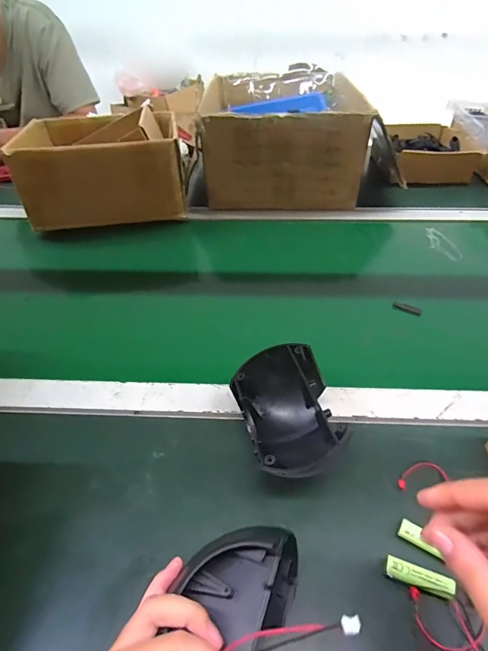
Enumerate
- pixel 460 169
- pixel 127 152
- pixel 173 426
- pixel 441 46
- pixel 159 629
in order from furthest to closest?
pixel 441 46, pixel 460 169, pixel 127 152, pixel 173 426, pixel 159 629

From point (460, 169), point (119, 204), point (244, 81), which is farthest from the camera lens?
point (244, 81)

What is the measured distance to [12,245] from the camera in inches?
46.44

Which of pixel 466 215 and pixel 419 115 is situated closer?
pixel 466 215

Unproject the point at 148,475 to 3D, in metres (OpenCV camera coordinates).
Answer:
(-0.093, 0.146, 0.381)

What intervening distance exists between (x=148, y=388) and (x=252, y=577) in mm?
248

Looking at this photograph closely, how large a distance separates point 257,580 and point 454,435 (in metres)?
0.26

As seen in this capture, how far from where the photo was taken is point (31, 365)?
636mm

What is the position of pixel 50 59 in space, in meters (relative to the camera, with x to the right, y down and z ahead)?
(-0.512, -0.705, 1.039)

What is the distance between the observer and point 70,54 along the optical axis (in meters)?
1.07

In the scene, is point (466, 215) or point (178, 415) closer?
point (178, 415)

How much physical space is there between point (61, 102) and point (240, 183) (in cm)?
72.4

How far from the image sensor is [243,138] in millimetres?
688

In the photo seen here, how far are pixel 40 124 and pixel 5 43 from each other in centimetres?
47.5

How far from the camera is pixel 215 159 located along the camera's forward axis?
710mm

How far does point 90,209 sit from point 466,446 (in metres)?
0.70

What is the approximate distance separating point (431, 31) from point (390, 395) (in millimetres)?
2146

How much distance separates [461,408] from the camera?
0.41 meters

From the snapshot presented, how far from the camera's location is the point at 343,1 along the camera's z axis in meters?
1.85

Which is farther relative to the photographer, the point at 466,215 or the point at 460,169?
the point at 460,169

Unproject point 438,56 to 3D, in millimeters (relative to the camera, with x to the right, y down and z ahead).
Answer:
(946, -1305, 1858)

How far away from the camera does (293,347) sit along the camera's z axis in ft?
1.29

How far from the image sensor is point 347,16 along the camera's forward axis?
187.5cm
